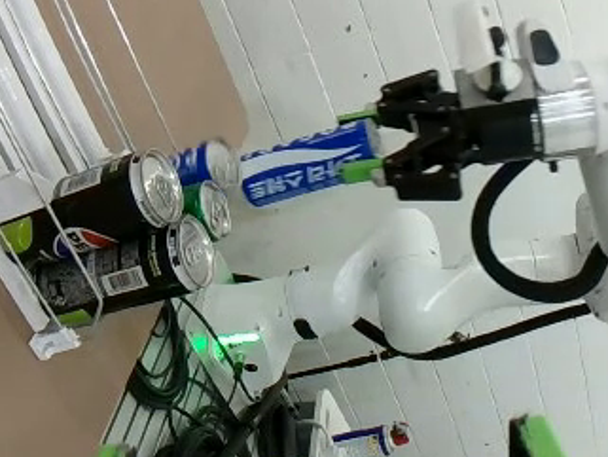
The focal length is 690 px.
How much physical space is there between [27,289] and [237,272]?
5.983ft

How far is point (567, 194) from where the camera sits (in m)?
1.974

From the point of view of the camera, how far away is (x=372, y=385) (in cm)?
254.5

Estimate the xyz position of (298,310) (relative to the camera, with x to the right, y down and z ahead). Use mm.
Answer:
(-9, 127, 1062)

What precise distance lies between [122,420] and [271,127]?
4.648 ft

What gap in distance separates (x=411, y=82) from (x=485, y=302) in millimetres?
475

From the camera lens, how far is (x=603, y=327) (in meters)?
2.283

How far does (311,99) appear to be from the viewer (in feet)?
6.765

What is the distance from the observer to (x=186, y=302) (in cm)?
102.3

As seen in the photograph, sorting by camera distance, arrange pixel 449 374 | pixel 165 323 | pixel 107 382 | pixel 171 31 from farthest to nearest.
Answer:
pixel 449 374 → pixel 165 323 → pixel 171 31 → pixel 107 382

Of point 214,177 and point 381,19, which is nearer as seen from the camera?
point 214,177

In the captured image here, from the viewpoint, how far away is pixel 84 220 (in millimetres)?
455

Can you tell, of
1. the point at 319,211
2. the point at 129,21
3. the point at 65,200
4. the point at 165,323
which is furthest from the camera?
the point at 319,211

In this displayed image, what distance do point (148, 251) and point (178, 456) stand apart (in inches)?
19.82

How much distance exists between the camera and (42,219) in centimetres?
46.4

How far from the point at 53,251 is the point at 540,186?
1766 mm

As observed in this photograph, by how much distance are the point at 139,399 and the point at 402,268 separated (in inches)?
16.40

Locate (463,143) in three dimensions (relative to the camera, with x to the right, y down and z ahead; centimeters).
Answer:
(13.6, -7.3, 57.2)

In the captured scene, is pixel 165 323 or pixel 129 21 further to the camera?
pixel 165 323

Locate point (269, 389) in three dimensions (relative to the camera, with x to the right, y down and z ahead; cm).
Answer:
(-6.4, 29.6, 123.6)

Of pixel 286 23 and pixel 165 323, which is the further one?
pixel 286 23

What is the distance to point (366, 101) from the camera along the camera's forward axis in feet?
6.684

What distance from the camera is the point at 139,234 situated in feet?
1.518
